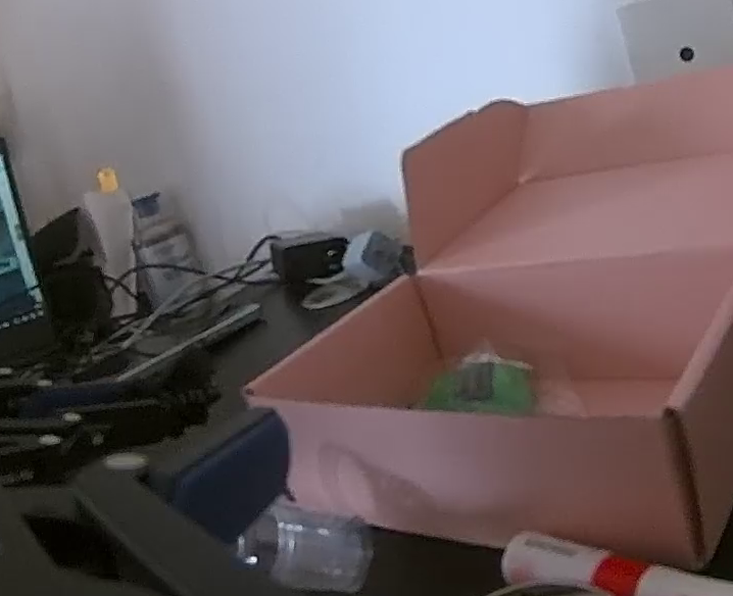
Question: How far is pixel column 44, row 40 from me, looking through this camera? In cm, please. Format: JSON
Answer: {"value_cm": 94.1}

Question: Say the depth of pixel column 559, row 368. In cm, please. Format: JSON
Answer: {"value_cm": 32.8}

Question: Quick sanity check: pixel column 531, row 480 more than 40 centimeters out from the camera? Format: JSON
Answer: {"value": false}

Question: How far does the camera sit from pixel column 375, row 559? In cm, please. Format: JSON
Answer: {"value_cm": 26.2}

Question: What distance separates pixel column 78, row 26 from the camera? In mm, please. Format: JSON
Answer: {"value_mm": 881}

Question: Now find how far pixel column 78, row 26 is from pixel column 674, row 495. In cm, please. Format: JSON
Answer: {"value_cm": 92.1}

